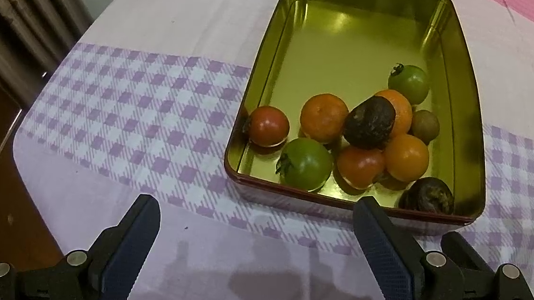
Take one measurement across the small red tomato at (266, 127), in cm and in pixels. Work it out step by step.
True span ≈ 3.0 cm
Edge pixels: (259, 145), (276, 108)
Span in the image = sqrt((276 - 259)^2 + (145 - 108)^2) = 41 px
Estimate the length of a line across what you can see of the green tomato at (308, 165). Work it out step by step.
True span ≈ 3.5 cm
Edge pixels: (282, 153), (329, 176)
Span in the image = sqrt((329 - 282)^2 + (176 - 153)^2) = 52 px
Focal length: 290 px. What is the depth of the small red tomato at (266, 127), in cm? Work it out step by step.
Depth = focal length * true span / span in the image = 290 * 3.0 / 41 = 21.2 cm
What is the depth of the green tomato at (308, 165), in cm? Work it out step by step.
Depth = focal length * true span / span in the image = 290 * 3.5 / 52 = 19.5 cm
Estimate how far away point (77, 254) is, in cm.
7.2
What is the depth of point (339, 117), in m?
0.201
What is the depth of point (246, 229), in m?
0.195
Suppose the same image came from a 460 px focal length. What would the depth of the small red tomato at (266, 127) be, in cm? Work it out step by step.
Depth = focal length * true span / span in the image = 460 * 3.0 / 41 = 33.7 cm
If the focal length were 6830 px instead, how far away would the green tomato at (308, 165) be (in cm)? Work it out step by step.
Depth = focal length * true span / span in the image = 6830 * 3.5 / 52 = 459.7 cm
